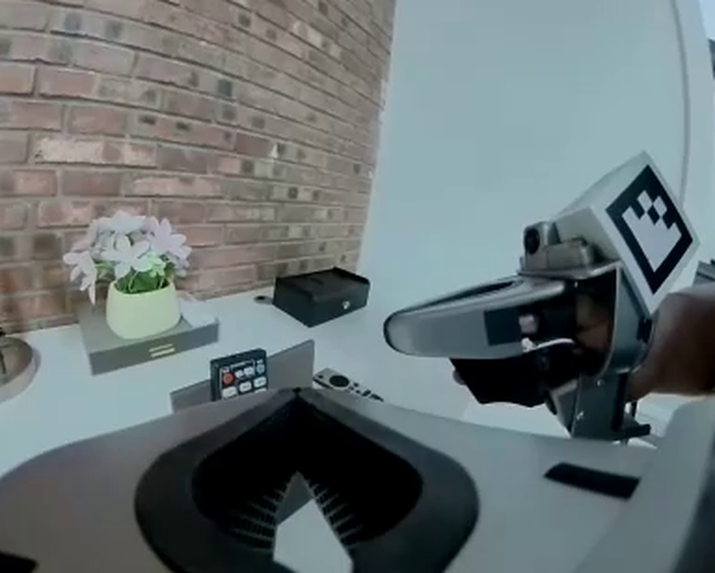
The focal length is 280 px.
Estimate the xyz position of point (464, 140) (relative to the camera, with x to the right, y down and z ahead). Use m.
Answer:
(0.394, -0.500, 0.916)

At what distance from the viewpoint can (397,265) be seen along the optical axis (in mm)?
1143

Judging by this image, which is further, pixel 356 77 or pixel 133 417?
pixel 356 77

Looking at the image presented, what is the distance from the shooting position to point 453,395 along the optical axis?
0.554 m

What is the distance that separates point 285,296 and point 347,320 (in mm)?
172

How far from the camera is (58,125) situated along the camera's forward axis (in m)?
0.254

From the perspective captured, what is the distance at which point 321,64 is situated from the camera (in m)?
0.684

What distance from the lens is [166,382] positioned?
36.7 centimetres

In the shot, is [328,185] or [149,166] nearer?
[149,166]

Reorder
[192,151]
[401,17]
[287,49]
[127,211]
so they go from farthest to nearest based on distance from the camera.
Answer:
[401,17] → [287,49] → [192,151] → [127,211]

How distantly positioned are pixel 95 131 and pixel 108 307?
32.4cm

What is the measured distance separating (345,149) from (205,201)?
0.544 metres

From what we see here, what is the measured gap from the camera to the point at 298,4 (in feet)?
1.772

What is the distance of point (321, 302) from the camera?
65.3 centimetres

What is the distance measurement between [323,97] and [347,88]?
134 mm

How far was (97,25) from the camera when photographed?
0.227 meters

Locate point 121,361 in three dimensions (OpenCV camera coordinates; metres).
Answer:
(-0.363, 0.132, 0.344)

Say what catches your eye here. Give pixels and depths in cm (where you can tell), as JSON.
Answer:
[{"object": "holder", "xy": [291, 367], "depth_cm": 27.4}, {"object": "slim remote", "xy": [345, 386]}]
